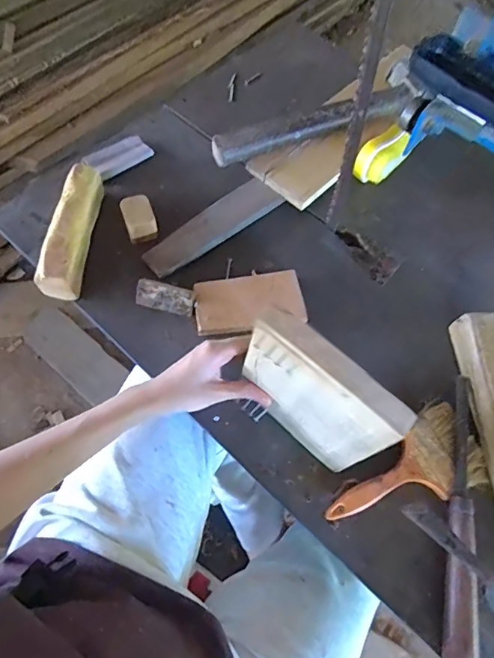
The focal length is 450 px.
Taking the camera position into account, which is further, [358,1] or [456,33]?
[358,1]

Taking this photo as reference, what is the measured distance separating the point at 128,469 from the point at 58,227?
296 mm

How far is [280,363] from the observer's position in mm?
363

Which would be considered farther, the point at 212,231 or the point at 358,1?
the point at 358,1

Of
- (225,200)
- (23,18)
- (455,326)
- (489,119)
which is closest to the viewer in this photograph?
(489,119)

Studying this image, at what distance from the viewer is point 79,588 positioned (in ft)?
1.34

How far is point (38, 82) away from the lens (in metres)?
1.32

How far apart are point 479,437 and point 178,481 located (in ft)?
1.13

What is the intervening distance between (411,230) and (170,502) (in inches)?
18.95

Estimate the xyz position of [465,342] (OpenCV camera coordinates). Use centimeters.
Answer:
(25.9, 1.6, 53.7)

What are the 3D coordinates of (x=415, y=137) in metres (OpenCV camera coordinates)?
(0.157, -0.178, 0.424)

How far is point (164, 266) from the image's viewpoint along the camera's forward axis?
58.8 centimetres

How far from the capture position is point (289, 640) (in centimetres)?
46.9

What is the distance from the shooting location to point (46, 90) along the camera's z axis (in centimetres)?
133.0

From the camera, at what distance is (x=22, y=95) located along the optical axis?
1.31m

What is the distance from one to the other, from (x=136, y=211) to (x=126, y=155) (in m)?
0.13

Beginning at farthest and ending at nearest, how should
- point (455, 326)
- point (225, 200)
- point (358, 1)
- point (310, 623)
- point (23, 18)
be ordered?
point (358, 1) > point (23, 18) > point (225, 200) > point (455, 326) > point (310, 623)

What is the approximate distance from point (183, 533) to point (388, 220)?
0.49 m

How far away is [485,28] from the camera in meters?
0.38

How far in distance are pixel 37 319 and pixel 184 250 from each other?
90.4cm

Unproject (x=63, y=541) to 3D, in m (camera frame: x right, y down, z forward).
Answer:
(-0.184, 0.213, 0.455)

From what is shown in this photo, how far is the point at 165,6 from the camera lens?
1.46 meters

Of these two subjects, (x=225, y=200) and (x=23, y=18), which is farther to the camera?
(x=23, y=18)
